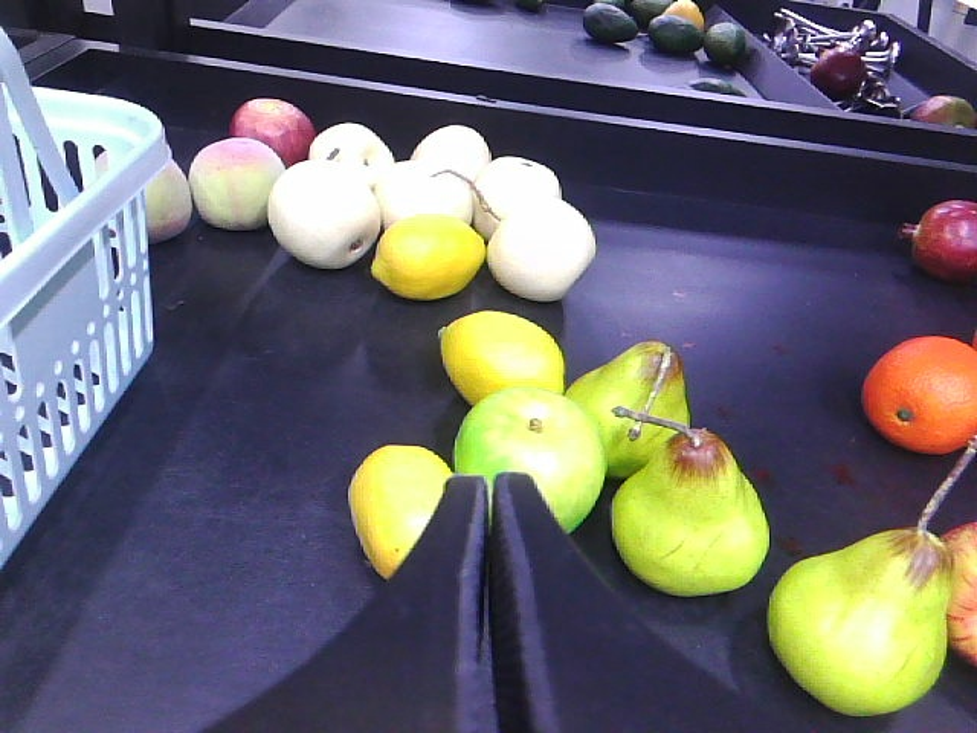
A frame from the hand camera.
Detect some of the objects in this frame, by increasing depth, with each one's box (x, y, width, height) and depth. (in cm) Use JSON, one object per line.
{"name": "green pear", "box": [768, 438, 209, 278], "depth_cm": 32.7}
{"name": "yellow lemon", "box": [348, 444, 104, 135], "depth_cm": 36.1}
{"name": "green pear", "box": [612, 429, 157, 168], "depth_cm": 36.2}
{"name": "white plastic basket", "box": [0, 29, 169, 538], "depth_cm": 37.0}
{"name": "red apple", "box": [942, 521, 35, 145], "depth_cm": 37.5}
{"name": "black tray", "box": [0, 41, 977, 692], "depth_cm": 38.0}
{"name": "green apple", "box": [453, 386, 153, 147], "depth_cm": 38.1}
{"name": "green pear", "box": [565, 341, 125, 137], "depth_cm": 41.7}
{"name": "yellow lemon", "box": [440, 310, 125, 95], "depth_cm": 45.8}
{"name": "orange fruit", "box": [861, 336, 116, 119], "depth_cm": 48.4}
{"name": "yellow lemon", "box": [371, 214, 114, 87], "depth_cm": 55.5}
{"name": "white round fruit", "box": [269, 160, 113, 109], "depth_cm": 56.6}
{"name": "white round fruit", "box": [487, 199, 108, 103], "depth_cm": 57.0}
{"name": "peach", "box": [188, 137, 97, 94], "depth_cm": 60.5}
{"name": "white round fruit", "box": [374, 160, 98, 68], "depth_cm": 60.9}
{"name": "white round fruit", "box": [472, 156, 90, 84], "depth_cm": 64.1}
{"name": "white round fruit", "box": [308, 122, 87, 61], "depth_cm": 65.6}
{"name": "white round fruit", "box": [411, 124, 81, 56], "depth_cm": 67.8}
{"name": "red apple", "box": [229, 98, 87, 68], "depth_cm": 68.1}

